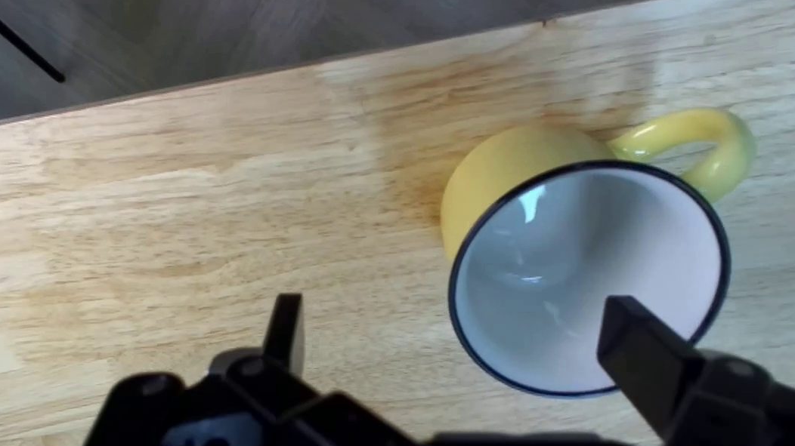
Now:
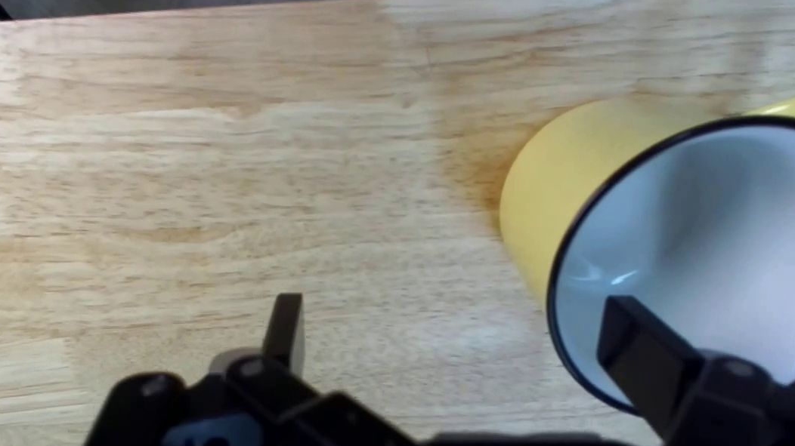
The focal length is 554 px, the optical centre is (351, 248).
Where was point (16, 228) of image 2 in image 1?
[56, 276]
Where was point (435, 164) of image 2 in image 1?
[384, 193]
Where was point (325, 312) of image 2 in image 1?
[311, 321]
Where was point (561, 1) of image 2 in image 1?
[468, 49]
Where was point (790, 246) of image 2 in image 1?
[667, 244]
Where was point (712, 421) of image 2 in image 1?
on the gripper
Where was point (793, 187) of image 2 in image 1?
[656, 199]
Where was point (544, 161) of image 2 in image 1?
[457, 192]
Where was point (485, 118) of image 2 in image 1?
[419, 151]
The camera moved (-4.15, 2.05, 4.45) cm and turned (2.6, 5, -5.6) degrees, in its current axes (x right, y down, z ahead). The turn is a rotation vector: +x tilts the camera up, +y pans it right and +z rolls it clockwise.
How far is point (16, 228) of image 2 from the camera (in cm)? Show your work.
In image 1: (56, 276)
Lens distortion: small
With the camera's turn undone = (56, 276) rotated by (-2.6, -5, 5.6) degrees = (-13, 270)
Shift in y = 270 - 228 = 42 px
Pixels from centre = 270 - 248 = 22 px
Depth = (focal length × move down - pixels from centre × move ahead) / shift = (554 × 2.05 - 22 × 4.45) / 42 = (1135.7 - 97.9) / 42 = 1037.8 / 42 = 24.7 cm
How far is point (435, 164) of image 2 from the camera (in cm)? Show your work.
In image 1: (384, 193)
Lens distortion: small
With the camera's turn undone = (384, 193) rotated by (-2.6, -5, 5.6) degrees = (340, 219)
Shift in x = 340 - 435 = -95 px
Pixels from centre = 340 - 351 = -11 px
Depth = (focal length × move right - pixels from centre × move ahead) / shift = (554 × (-4.15) - (-11) × 4.45) / (-95) = (-2299.1 - (-48.95)) / (-95) = -2250.15 / (-95) = 23.7 cm
